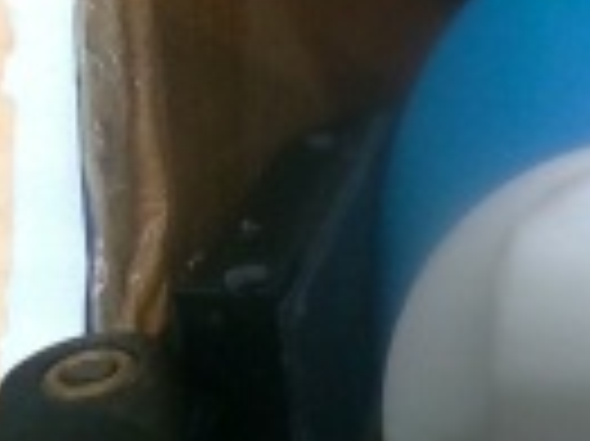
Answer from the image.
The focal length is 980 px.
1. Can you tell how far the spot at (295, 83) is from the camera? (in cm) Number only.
10
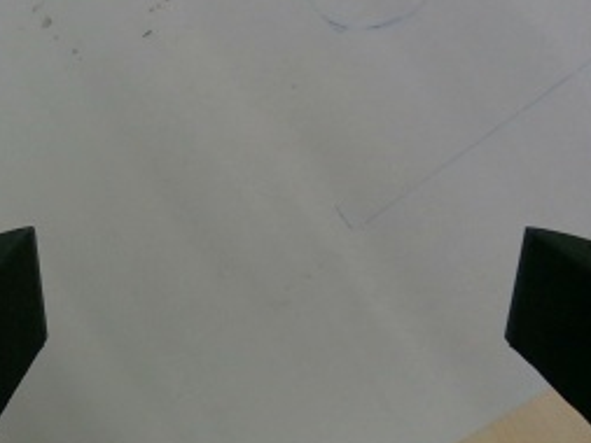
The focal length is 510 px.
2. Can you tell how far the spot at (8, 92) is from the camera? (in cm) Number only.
27
